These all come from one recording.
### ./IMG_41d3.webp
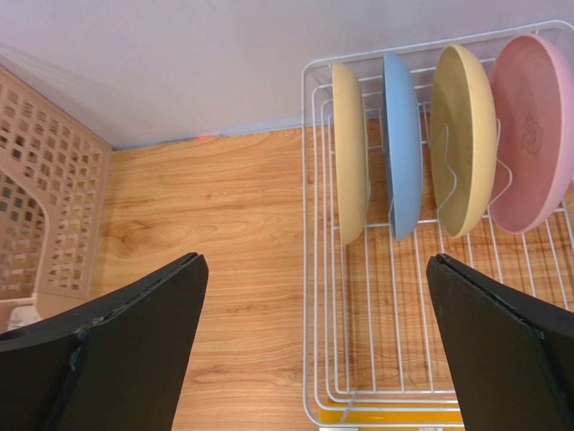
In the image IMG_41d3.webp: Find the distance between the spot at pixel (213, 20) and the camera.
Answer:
Approximately 16.5 in
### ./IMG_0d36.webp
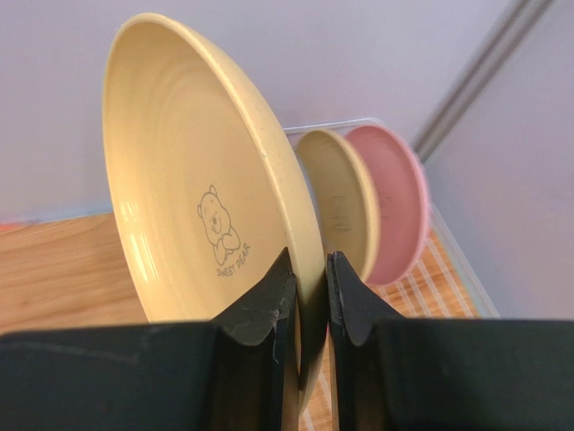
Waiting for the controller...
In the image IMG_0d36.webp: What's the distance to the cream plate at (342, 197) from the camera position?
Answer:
Approximately 16.4 in
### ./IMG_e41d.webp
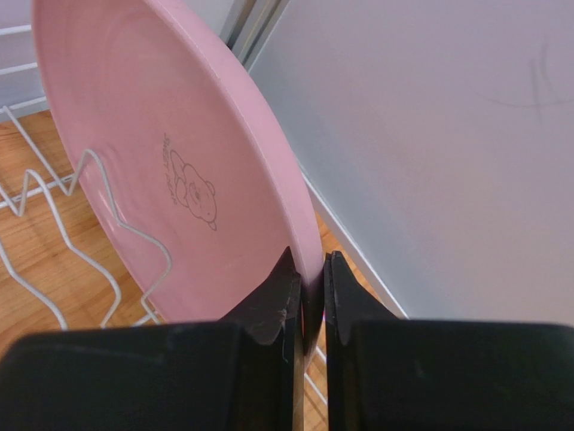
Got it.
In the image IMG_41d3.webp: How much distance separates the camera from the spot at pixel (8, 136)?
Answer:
Approximately 18.9 in
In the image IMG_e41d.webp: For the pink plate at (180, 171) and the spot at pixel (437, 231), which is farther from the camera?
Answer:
The spot at pixel (437, 231)
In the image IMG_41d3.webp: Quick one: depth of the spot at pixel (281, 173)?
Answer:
Approximately 22.1 in
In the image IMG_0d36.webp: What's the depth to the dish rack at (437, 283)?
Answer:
Approximately 21.8 in
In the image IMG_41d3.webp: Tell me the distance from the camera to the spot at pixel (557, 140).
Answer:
Approximately 12.0 in
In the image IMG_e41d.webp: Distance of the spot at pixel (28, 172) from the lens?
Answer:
Approximately 10.5 in
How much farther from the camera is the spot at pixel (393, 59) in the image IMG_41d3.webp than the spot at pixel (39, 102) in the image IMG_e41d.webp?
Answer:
2.9 in
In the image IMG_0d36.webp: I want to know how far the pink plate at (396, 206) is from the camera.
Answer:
Approximately 17.5 in
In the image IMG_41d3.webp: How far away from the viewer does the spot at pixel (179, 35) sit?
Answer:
Approximately 17.3 in
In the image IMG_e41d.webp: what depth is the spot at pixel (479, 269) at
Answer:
Approximately 12.8 in
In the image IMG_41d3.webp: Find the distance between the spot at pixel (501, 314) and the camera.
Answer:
Approximately 3.3 in
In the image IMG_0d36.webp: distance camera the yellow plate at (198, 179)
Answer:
Approximately 8.2 in
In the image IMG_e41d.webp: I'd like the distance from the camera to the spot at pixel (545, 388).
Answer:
Approximately 1.1 in
